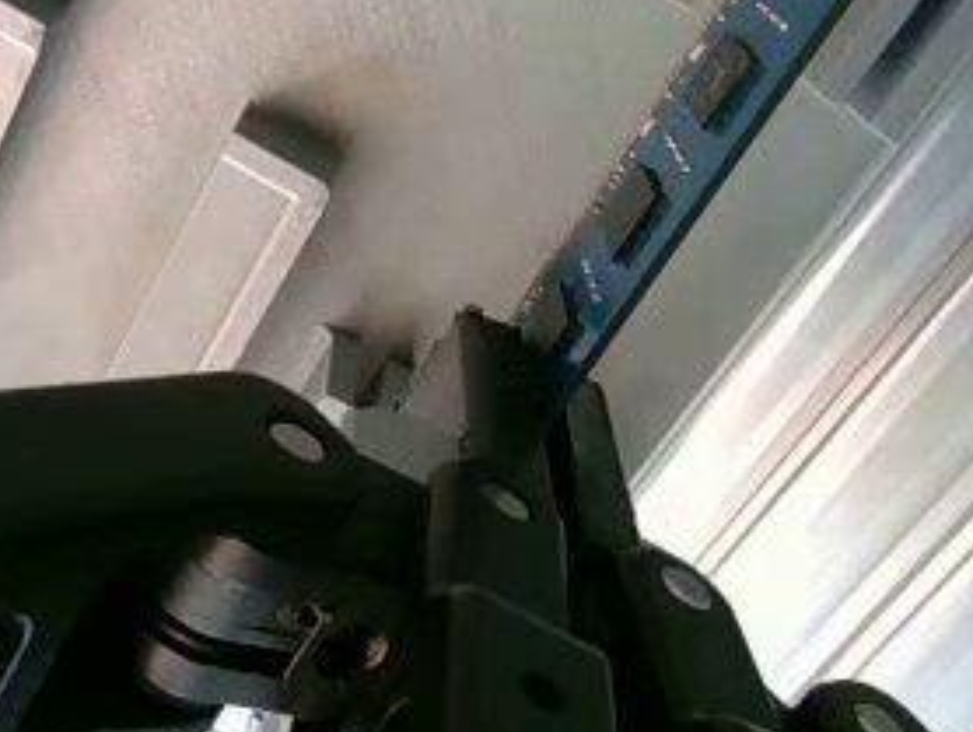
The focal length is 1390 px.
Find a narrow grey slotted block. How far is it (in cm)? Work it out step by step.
Position in the image: (260, 201)
Edge pixels: (176, 238), (274, 293)
Size in pixels = sqrt((274 - 176)**2 + (293 - 238)**2) = 112 px
Real size ~ 1.8 cm
Distance from the camera = focal length * real size / size in pixels = 1390 * 1.8 / 112 = 22.3 cm
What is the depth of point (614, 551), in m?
0.134
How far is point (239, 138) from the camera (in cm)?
20.9
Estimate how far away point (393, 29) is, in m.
0.211
